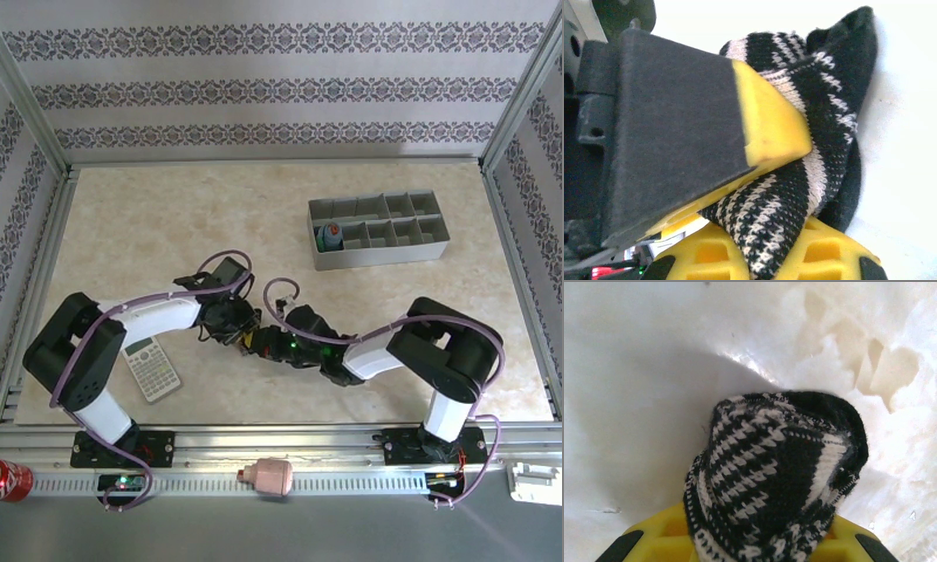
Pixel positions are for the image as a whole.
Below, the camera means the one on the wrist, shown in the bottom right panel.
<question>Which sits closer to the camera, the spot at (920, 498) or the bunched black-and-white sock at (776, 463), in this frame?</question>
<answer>the bunched black-and-white sock at (776, 463)</answer>
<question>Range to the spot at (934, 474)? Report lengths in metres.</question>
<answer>0.15 m</answer>
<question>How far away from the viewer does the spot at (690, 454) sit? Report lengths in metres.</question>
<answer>0.08 m</answer>
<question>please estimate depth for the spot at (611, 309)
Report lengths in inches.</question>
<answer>2 in</answer>
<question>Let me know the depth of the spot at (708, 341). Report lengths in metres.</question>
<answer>0.06 m</answer>
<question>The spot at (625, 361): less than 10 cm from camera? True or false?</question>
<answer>true</answer>
